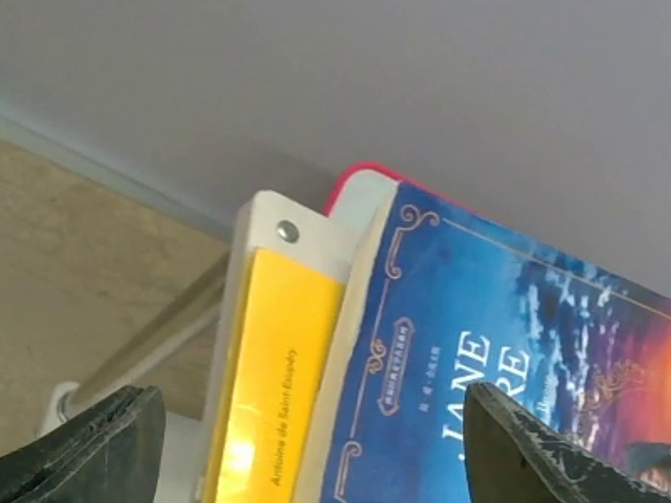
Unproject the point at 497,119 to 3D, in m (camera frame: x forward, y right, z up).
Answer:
(0.652, 0.146, 0.118)

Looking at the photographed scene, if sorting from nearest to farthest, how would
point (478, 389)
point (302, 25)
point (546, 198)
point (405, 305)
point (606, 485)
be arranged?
point (606, 485)
point (478, 389)
point (405, 305)
point (302, 25)
point (546, 198)

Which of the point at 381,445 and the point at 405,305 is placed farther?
the point at 405,305

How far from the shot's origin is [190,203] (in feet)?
2.530

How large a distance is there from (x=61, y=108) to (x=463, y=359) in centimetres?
54.1

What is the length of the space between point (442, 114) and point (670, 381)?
0.391 metres

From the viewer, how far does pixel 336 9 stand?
57.2 cm

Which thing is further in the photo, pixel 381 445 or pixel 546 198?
pixel 546 198

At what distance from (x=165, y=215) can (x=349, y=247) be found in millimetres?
431

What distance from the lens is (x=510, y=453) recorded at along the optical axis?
107 millimetres

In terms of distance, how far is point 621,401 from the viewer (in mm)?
297

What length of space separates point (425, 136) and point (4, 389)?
0.422 metres

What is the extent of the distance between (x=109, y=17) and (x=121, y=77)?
6.3 centimetres

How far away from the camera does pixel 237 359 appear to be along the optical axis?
0.275 meters

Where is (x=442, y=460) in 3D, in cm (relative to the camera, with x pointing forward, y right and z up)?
(25.7, 3.9, -7.6)

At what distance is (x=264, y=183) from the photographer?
2.457 ft

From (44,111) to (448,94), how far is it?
379 millimetres

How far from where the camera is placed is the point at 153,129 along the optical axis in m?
0.698

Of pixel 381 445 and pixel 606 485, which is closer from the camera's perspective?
pixel 606 485

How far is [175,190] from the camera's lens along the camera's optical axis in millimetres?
763

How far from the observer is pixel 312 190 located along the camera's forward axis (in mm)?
752

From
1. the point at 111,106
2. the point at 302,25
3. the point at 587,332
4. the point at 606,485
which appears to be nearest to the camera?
the point at 606,485

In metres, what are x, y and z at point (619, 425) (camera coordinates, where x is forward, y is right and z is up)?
(0.294, 0.118, -0.072)
